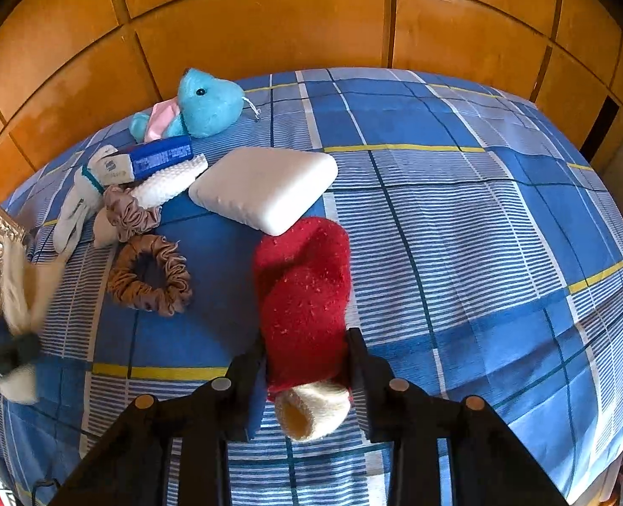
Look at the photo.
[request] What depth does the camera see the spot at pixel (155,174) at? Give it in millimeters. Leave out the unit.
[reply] 161
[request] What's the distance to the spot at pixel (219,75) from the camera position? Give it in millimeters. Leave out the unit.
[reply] 323
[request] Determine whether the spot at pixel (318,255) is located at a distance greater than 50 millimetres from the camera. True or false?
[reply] true
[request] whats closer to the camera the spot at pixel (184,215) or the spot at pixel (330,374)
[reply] spot at pixel (330,374)
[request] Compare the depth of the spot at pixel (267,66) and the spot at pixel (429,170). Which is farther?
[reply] spot at pixel (267,66)
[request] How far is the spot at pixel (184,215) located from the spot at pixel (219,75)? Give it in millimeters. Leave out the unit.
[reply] 298
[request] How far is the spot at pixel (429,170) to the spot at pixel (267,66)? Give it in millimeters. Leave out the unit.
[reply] 312
